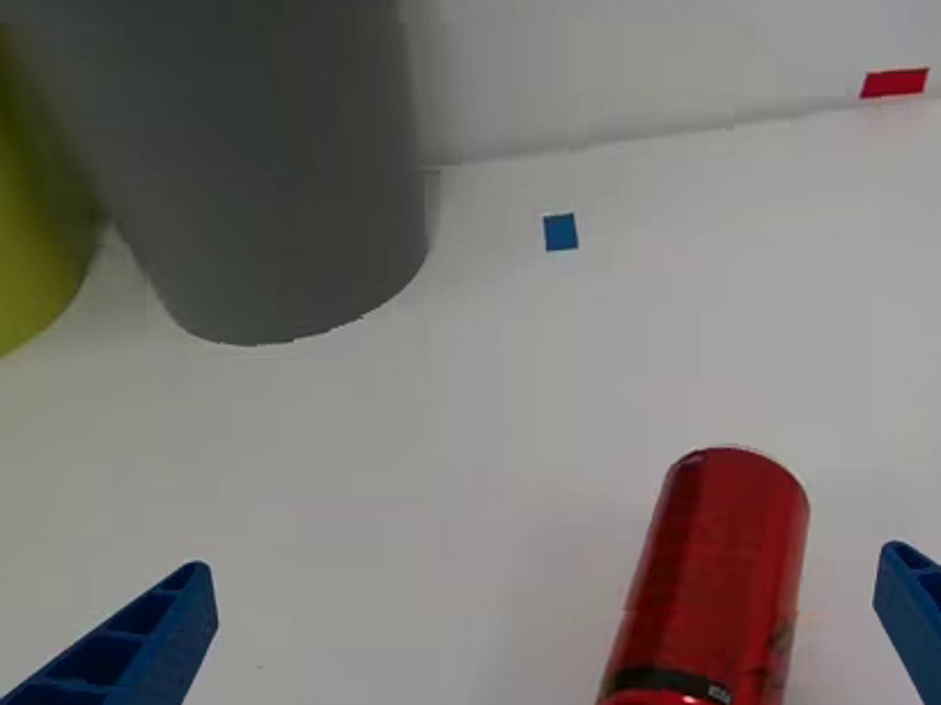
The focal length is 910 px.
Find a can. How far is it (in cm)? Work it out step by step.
Position in the image: (712, 630)
Edges: (624, 611), (790, 648)
Size in the image = √((790 − 624)² + (648 − 611)²) = 170 px
Real size ≈ 5.0 cm
Distance = focal length × real size ÷ size in the image = 910 × 5.0 ÷ 170 = 26.8 cm
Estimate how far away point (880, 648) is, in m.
0.299
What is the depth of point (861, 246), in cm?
48.3
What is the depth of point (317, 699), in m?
0.306
